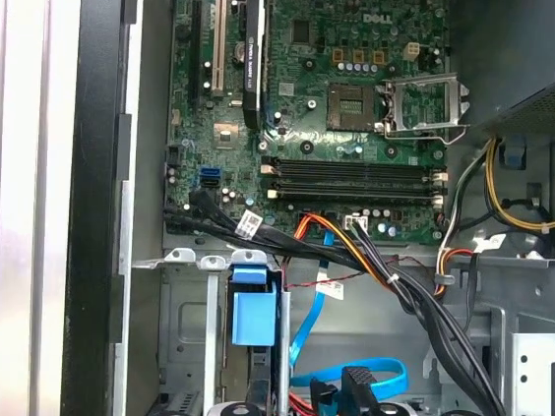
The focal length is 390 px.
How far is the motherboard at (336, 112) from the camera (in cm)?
33.9
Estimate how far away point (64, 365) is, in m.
0.173
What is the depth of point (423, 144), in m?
0.338
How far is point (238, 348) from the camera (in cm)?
19.9
